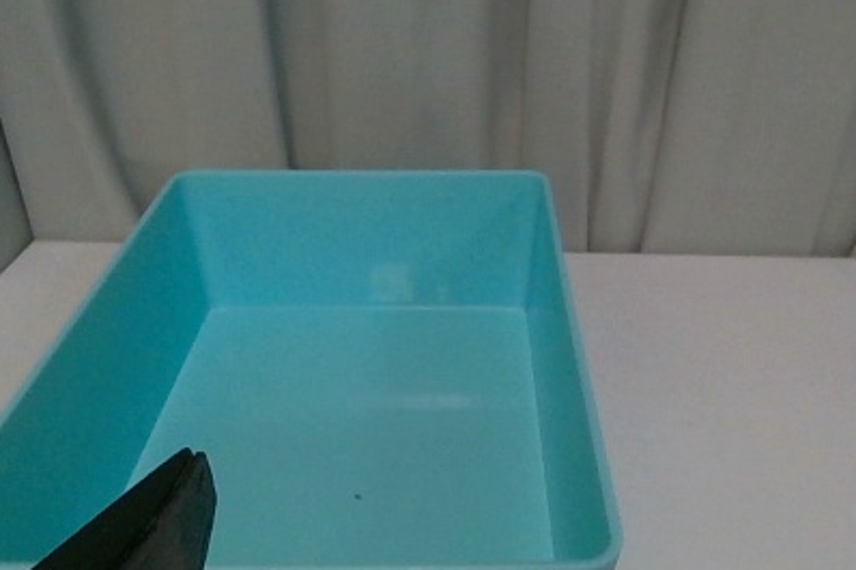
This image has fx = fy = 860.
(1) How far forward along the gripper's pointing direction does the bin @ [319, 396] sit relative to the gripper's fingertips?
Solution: 12.7 inches.
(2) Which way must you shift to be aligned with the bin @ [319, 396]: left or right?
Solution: Left.
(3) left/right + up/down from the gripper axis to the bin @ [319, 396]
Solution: 3.7 inches to the left / 9.6 inches down.
